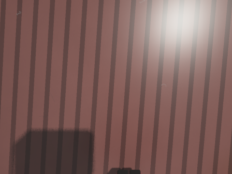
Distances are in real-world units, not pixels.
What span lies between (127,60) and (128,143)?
0.059 meters

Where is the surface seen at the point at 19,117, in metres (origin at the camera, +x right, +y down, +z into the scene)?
(-0.068, 0.021, 0.139)

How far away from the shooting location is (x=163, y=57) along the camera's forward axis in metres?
0.132

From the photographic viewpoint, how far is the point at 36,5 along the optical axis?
0.135 m

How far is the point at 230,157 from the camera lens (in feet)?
0.432

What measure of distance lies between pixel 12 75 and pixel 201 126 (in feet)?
0.456

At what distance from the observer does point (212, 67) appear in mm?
130

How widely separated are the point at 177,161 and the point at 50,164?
0.091 metres

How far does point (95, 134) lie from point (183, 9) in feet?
0.351

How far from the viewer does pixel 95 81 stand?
0.135 meters

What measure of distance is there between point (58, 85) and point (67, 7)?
5.5 centimetres

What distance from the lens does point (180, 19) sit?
5.13 inches

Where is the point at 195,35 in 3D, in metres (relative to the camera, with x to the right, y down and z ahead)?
(0.056, -0.037, 0.130)

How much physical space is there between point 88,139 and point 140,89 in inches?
2.04

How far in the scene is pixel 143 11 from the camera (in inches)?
5.18

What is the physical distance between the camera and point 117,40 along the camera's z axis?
0.437 feet

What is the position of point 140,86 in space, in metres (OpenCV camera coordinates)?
(0.017, -0.001, 0.133)

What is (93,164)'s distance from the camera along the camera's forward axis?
13.7 centimetres
